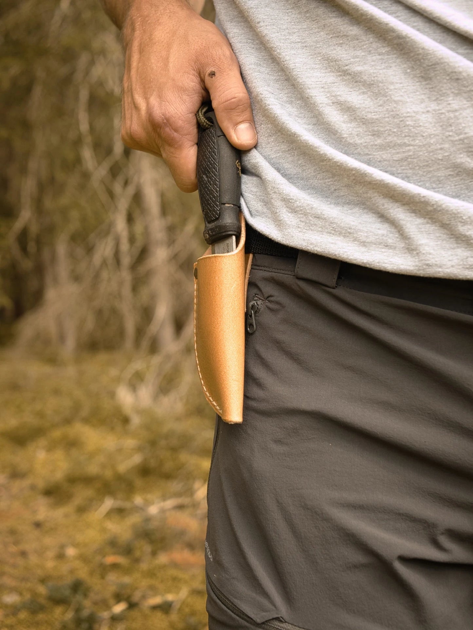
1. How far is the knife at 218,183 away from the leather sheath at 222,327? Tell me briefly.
4.6 inches
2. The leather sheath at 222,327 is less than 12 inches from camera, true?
No
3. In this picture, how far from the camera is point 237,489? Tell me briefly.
The camera is 26.7 inches from point 237,489.
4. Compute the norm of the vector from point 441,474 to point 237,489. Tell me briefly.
~6.2 inches
